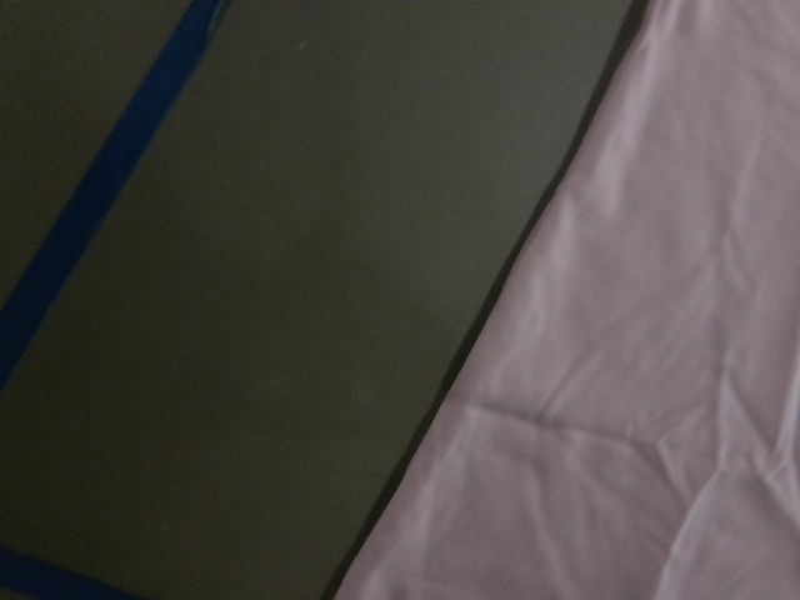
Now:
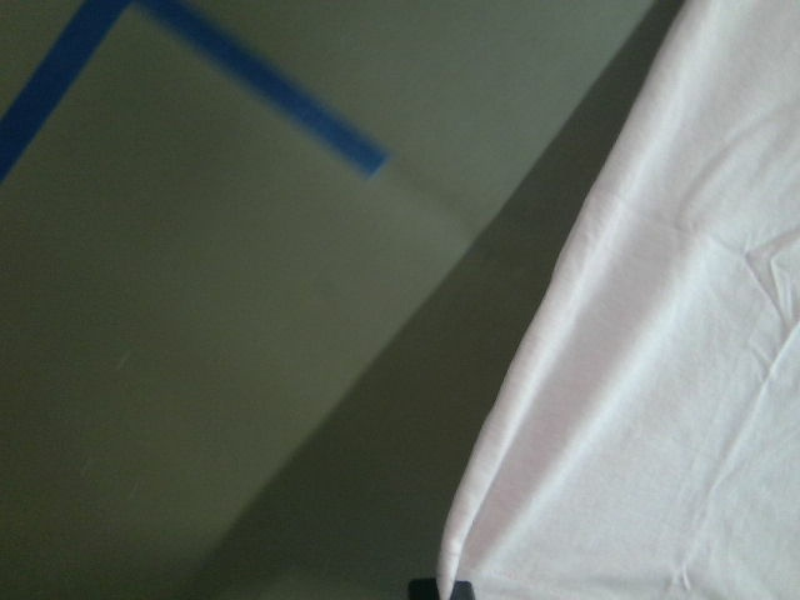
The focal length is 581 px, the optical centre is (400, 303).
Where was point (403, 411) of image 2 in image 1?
out of view
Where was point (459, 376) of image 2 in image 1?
out of view
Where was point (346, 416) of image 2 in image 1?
out of view
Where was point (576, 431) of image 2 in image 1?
out of view
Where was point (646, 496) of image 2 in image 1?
out of view
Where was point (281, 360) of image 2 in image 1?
out of view
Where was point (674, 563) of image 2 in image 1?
out of view
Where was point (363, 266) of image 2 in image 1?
out of view
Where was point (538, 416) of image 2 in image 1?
out of view
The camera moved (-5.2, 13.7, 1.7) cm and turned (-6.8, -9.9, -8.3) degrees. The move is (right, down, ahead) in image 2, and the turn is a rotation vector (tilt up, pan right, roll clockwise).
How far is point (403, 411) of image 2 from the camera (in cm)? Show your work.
In image 1: out of view, so can't triangulate
Depth ≈ 20.5 cm
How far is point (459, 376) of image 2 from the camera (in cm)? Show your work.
In image 1: out of view, so can't triangulate
Depth ≈ 20.6 cm
